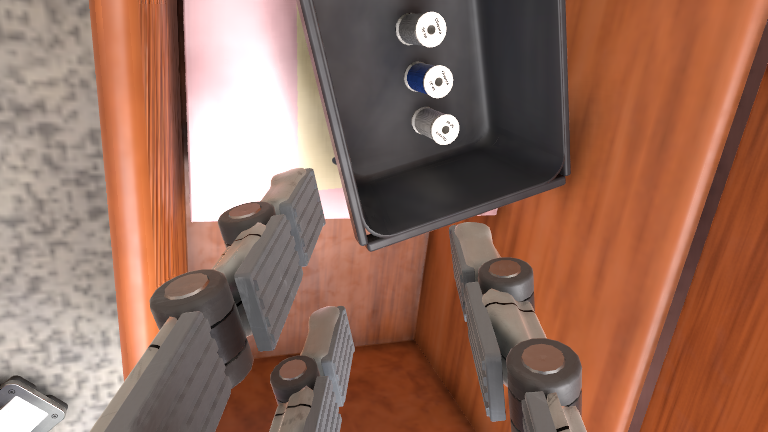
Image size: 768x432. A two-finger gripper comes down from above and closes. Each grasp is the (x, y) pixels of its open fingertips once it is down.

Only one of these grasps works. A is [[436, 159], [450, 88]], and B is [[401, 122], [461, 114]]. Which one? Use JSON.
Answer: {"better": "B", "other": "blocked"}

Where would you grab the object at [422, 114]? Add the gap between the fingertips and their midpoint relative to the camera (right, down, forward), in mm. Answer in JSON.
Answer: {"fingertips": [[409, 138], [457, 116]], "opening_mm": 55, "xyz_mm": [50, -88, 487]}

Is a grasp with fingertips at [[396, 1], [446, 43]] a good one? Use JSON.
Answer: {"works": true}

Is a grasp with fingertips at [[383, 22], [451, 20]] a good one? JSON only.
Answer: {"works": true}

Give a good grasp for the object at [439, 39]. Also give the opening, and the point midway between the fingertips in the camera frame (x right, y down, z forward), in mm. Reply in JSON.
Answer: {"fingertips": [[391, 48], [442, 7]], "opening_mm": 60, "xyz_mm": [30, -172, 447]}

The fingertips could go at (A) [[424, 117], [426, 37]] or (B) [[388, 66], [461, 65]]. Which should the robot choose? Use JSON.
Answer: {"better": "B", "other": "blocked"}

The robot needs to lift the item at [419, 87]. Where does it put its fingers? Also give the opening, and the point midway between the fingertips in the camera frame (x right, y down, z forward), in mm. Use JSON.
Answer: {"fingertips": [[418, 103], [432, 51]], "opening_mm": 49, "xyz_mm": [40, -132, 466]}

